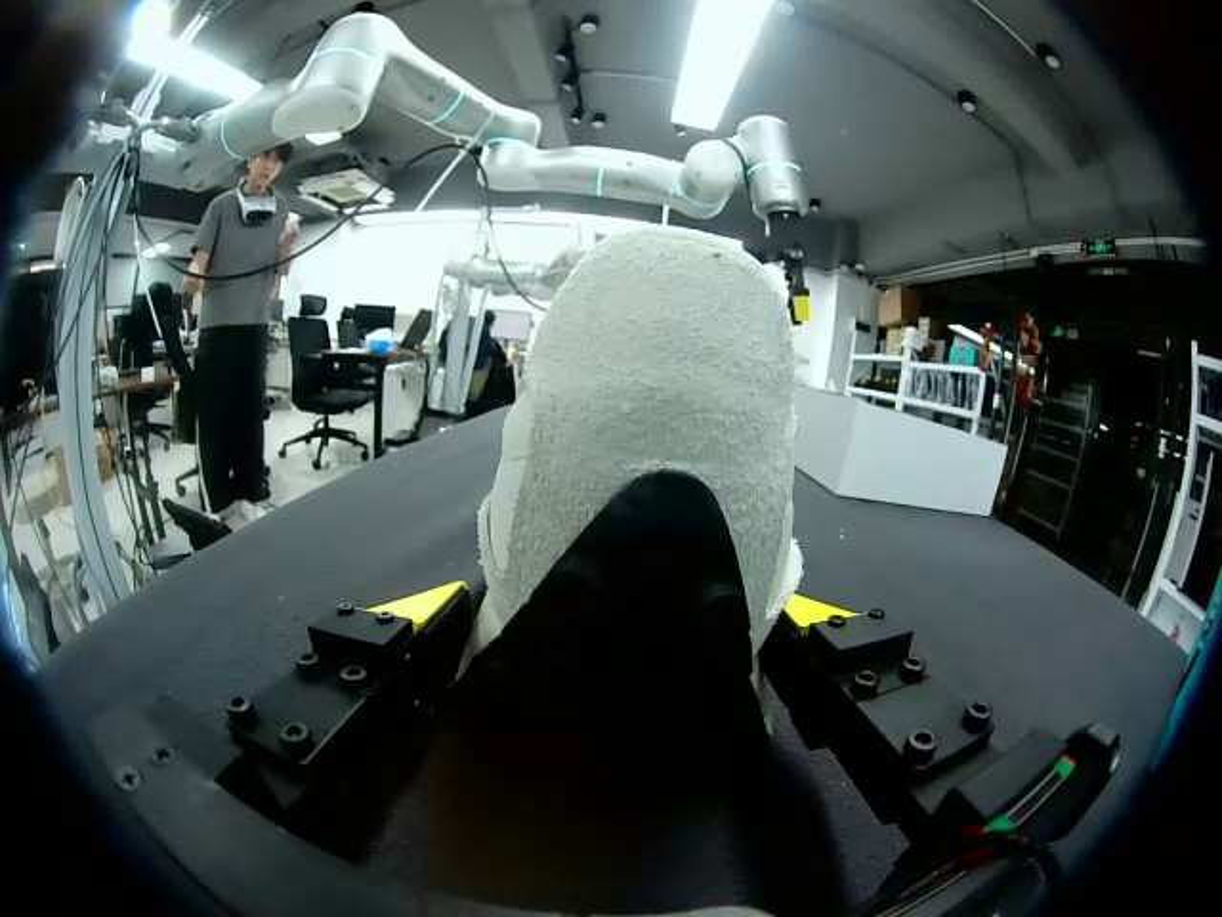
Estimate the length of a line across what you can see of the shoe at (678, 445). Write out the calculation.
Actual span ≈ 5.7 cm
Edge pixels: (502, 450), (792, 442)
Apparent span = sqrt((792 - 502)^2 + (450 - 442)^2) = 290 px
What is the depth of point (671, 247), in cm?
6.7
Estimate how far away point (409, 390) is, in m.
2.297
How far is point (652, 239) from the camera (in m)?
0.067
